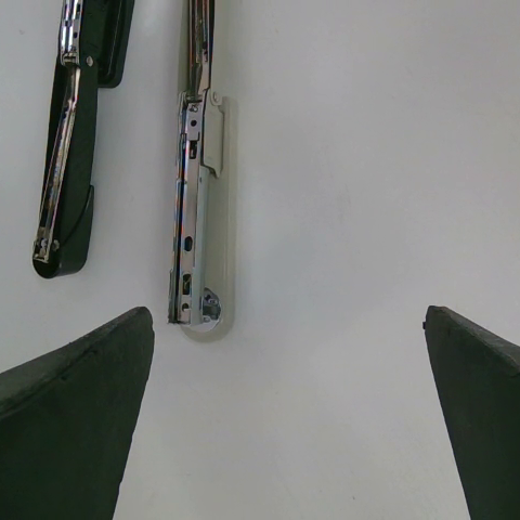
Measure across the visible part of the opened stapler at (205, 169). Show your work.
Actual size ≈ 3.3 cm
Edges: (176, 168), (228, 170)
Apparent size = √((228 − 176)² + (170 − 168)²) = 52 px
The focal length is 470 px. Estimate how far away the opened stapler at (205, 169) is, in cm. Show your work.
Distance = focal length × actual size ÷ apparent size = 470 × 3.3 ÷ 52 = 29.8 cm
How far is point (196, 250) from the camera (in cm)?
27.2
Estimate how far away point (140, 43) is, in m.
0.317
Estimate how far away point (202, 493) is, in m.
0.299
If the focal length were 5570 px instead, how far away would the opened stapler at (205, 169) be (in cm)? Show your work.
Distance = focal length × actual size ÷ apparent size = 5570 × 3.3 ÷ 52 = 353.5 cm
